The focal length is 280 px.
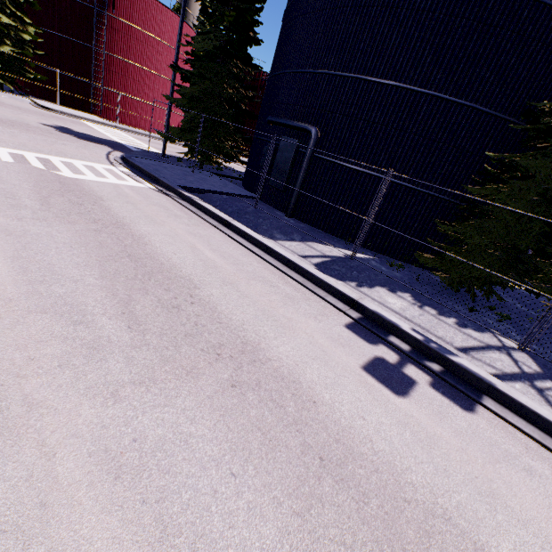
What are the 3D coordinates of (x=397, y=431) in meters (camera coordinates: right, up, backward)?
(1.59, -2.03, -3.70)

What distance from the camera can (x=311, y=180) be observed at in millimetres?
13005

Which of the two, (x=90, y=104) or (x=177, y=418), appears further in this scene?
(x=90, y=104)

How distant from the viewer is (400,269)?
1113 centimetres

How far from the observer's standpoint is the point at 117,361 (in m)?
3.36

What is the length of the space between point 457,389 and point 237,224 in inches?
278

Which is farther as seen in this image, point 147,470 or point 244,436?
point 244,436

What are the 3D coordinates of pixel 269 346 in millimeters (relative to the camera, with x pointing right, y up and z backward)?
(-102, -1116, -4478)

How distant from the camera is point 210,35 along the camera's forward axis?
639 inches

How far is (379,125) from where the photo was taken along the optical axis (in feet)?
36.5

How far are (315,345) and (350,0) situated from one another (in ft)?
43.9

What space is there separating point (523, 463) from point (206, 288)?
18.1 feet

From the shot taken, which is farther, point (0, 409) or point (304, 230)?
point (304, 230)

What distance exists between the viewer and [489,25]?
9.37 meters

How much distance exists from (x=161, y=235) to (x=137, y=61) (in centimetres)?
3362

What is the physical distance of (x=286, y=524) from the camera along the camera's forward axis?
238 centimetres

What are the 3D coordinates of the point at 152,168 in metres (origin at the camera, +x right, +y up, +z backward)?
(-5.75, 5.01, -13.38)

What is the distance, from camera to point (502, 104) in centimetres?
1004

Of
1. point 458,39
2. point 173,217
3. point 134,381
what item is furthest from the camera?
point 458,39

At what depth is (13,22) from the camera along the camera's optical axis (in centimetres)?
2429

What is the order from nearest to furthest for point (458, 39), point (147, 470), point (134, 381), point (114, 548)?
point (114, 548) → point (147, 470) → point (134, 381) → point (458, 39)

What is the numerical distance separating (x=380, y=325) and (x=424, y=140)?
8394 mm

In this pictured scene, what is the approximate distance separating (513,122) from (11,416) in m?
14.9
